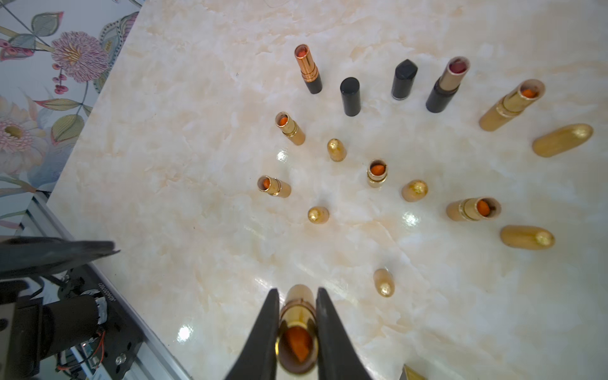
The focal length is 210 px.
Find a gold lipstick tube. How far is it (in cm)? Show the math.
Position in the image: (509, 107)
Edges: (504, 96), (519, 114)
Apparent span = √((519 - 504)² + (114 - 96)²) = 23 px
Real span ≈ 1.8 cm
Distance from the camera = focal length · real span / apparent span = 210 · 1.8 / 23 = 16.4 cm
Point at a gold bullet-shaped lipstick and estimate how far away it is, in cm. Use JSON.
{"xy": [286, 123], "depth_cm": 22.7}
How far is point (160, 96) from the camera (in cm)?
38.5
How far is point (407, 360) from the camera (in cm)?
20.6
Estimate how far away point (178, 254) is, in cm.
31.4
